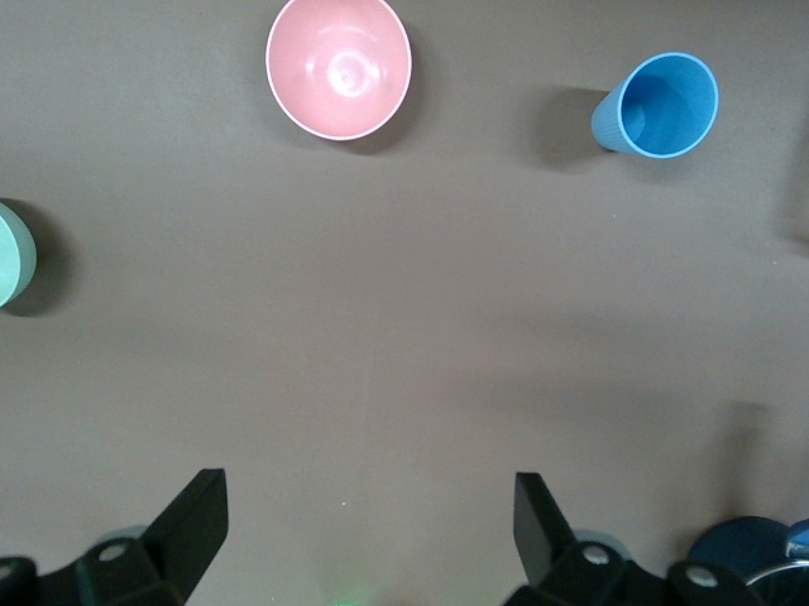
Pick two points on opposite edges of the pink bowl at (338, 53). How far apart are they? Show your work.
Real span ≈ 13.6 cm
Edges: (267, 70), (411, 70)
Span in the image = 411 − 267 = 144 px
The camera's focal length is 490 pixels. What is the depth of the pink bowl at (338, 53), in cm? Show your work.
Distance from the camera = focal length × real span ÷ span in the image = 490 × 13.6 ÷ 144 = 46.3 cm
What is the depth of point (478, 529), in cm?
62.4
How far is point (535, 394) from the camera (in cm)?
57.8
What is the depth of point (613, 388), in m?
0.573
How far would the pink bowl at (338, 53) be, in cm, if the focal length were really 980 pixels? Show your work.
Distance from the camera = focal length × real span ÷ span in the image = 980 × 13.6 ÷ 144 = 92.6 cm
